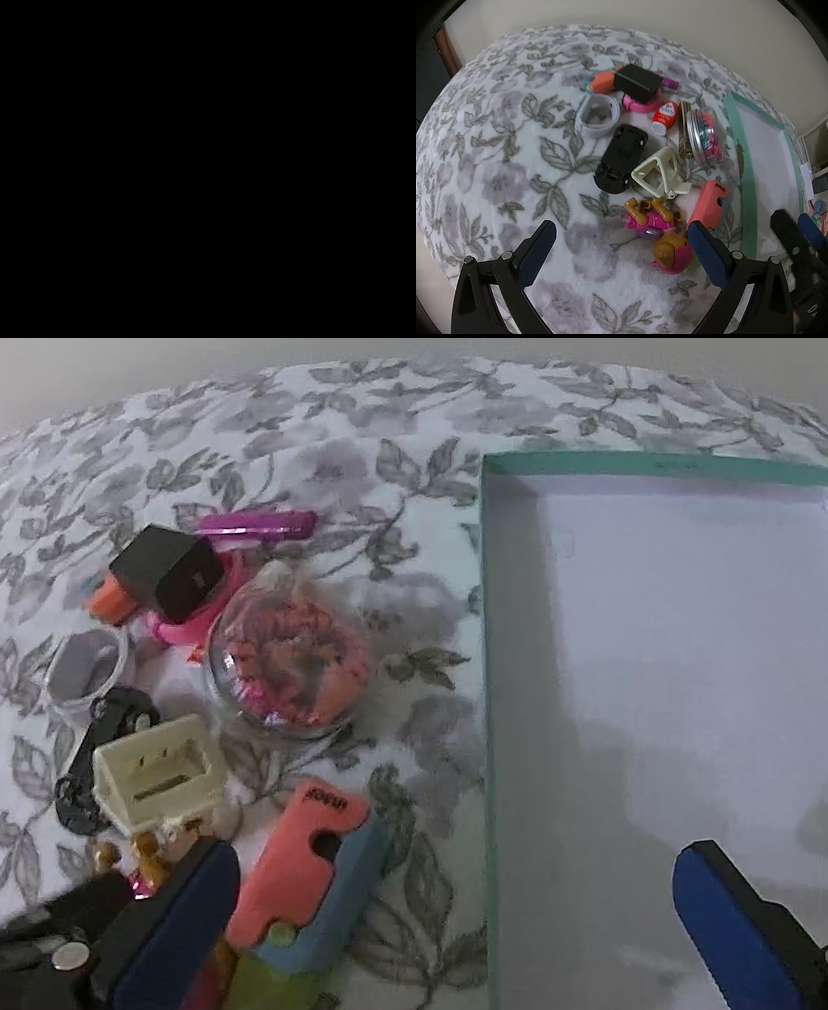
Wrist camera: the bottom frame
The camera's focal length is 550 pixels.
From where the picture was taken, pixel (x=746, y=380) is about 14.3 inches away.
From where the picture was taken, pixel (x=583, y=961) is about 6.4 inches away.
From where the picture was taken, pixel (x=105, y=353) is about 19.8 inches away.
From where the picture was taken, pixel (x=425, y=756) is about 8.7 inches away.
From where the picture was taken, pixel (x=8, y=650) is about 12.0 inches away.
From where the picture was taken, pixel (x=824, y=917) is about 5.9 inches away.
